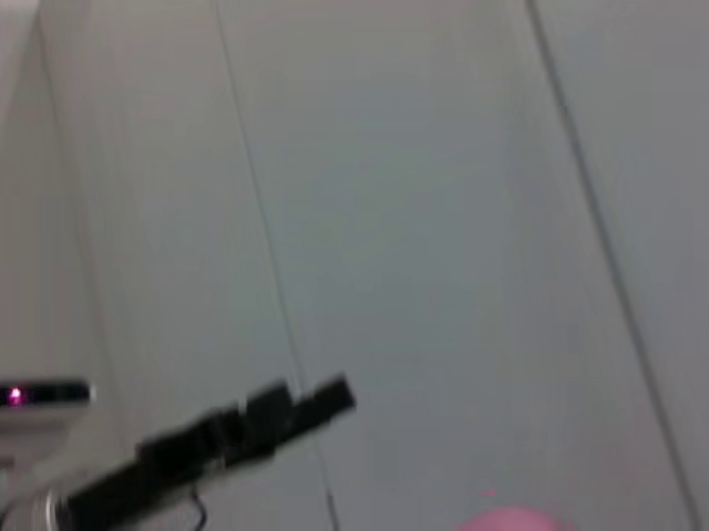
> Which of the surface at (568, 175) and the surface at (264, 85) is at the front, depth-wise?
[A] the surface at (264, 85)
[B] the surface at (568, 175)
[B]
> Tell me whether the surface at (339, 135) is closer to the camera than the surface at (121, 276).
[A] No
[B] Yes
[B]
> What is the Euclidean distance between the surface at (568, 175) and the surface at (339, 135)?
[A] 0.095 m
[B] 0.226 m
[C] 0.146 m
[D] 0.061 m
[B]
